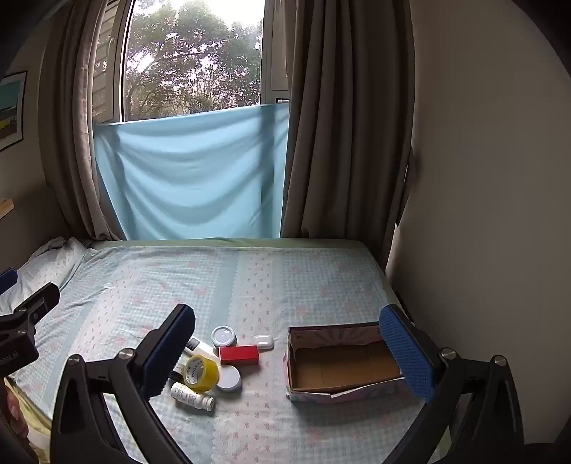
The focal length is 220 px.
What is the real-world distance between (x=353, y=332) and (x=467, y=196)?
0.574m

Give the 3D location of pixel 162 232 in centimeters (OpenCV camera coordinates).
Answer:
(-75.4, -6.2, 118.8)

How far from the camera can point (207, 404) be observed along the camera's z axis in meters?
0.376

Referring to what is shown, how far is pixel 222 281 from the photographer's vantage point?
0.774 metres

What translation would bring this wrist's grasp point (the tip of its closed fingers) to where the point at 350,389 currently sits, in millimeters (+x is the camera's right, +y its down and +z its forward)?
(136, 276, 246)

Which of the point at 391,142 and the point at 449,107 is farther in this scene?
the point at 391,142

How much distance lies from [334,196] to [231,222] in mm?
588

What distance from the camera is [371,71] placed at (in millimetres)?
677

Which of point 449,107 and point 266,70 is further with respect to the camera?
point 266,70

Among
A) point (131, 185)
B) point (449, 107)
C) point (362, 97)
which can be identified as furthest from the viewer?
point (131, 185)

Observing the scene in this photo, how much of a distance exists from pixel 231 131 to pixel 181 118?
28.7cm

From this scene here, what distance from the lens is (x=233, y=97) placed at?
906 mm

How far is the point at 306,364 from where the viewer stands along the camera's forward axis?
50.6 cm

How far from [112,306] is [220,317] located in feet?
1.450

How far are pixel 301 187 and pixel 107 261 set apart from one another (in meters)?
1.015

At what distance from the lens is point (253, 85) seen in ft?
2.886

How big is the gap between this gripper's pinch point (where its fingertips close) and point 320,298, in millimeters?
618

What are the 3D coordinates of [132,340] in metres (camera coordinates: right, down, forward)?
(-0.474, 0.304, 0.505)

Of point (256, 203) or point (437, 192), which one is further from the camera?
point (256, 203)

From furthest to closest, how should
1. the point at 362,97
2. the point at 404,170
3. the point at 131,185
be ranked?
the point at 131,185 > the point at 404,170 > the point at 362,97

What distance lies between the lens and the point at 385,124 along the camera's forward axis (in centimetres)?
78.9

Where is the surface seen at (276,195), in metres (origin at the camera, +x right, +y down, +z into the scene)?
(-0.048, -0.248, 1.135)

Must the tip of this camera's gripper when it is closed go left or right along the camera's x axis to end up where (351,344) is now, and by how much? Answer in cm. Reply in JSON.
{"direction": "right", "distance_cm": 18.4}

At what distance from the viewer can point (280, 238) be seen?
1.036 metres

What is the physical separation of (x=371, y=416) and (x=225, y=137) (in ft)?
4.015

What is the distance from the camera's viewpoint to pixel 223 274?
0.808 m

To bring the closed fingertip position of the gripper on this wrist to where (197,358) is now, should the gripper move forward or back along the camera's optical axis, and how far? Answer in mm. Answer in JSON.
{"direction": "forward", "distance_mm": 314}
